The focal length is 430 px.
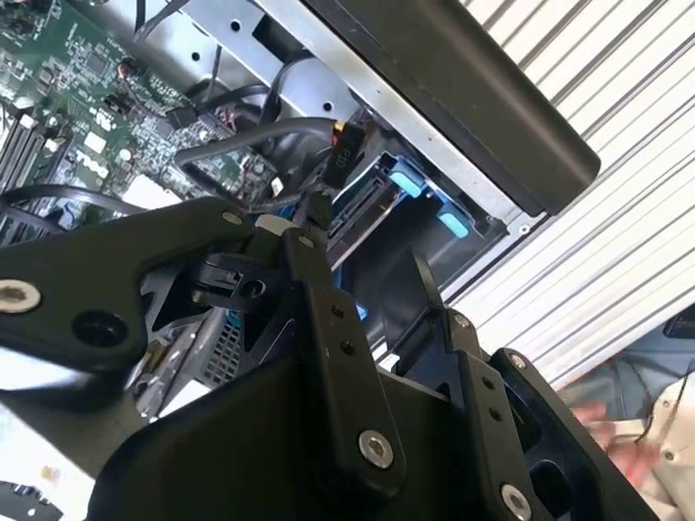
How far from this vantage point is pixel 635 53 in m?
0.311

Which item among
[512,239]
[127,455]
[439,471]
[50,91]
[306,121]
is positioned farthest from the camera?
[50,91]

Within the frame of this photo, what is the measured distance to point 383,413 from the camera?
0.235 ft

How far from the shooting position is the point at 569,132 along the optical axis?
0.586ft

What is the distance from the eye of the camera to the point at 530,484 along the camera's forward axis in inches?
2.86

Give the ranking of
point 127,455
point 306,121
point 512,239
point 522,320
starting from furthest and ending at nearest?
1. point 522,320
2. point 512,239
3. point 306,121
4. point 127,455

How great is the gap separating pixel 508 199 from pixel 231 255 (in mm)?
133

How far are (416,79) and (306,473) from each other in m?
0.147

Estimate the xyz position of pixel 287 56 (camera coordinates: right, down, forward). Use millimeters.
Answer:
(-31, -108, 227)

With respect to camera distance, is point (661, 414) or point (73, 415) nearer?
point (73, 415)

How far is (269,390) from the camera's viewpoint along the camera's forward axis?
0.074m

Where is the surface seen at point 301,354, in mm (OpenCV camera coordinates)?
(-9, 18, 83)

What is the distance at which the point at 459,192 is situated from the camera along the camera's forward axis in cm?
19.8

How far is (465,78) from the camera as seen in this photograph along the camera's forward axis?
164 millimetres

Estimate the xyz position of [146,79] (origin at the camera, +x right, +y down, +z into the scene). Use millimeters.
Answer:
(-143, -129, 305)

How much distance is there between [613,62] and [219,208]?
0.335 meters

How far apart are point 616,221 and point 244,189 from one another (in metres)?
0.319

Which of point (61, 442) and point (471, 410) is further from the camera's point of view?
point (471, 410)

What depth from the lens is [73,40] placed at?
0.294 m

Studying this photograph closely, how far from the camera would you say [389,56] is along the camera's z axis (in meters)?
0.161

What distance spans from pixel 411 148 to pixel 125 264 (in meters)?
0.151

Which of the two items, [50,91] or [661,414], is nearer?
[50,91]

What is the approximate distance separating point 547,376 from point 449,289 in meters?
0.318
